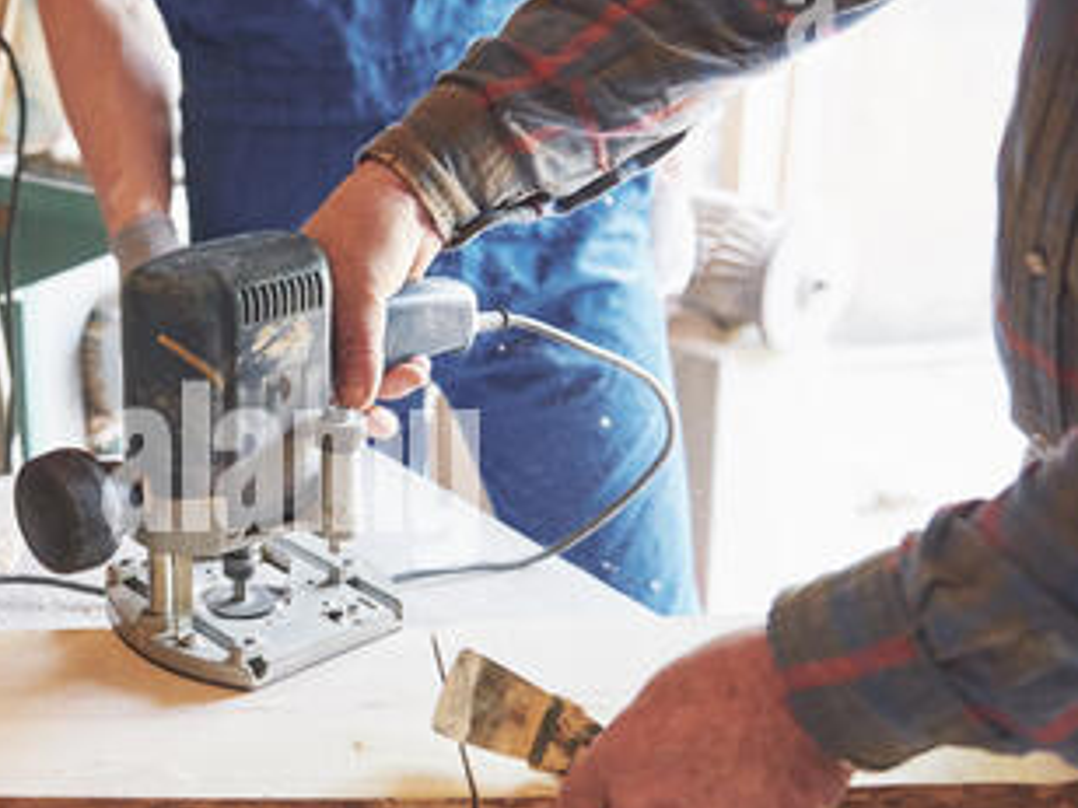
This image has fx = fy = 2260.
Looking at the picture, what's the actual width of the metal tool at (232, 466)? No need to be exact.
24 centimetres
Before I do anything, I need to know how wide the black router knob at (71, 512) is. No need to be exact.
6 centimetres
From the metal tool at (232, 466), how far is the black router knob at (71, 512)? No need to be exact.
9 centimetres
